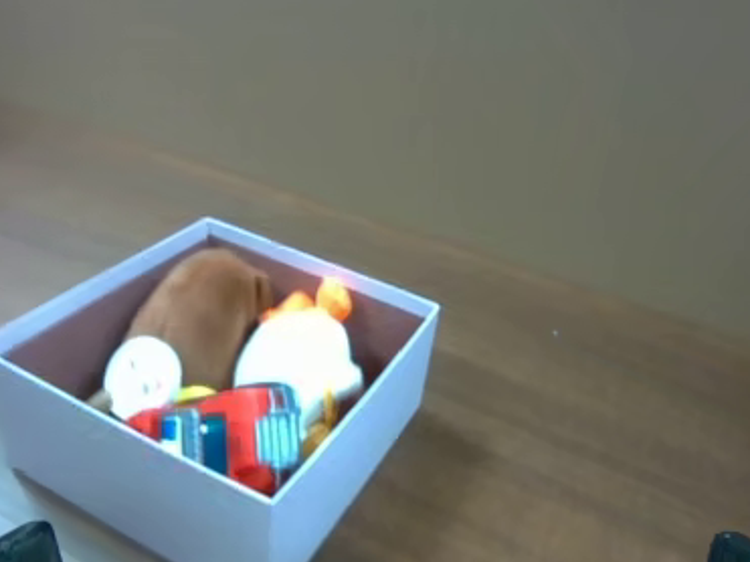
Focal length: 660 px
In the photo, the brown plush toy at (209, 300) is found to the left of the gripper.
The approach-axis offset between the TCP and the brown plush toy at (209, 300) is 30 cm.
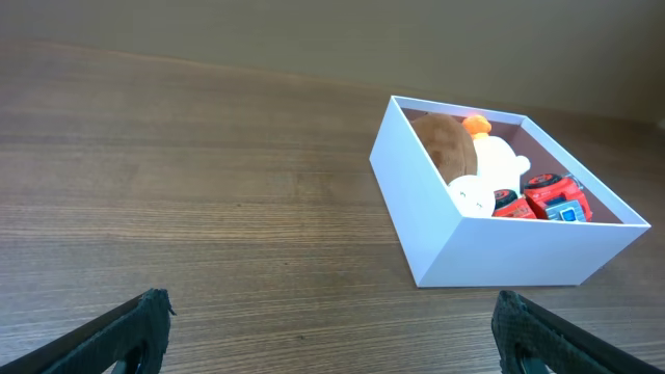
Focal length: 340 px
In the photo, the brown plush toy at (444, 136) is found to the right of the gripper.
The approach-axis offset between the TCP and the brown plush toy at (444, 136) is 26 cm.
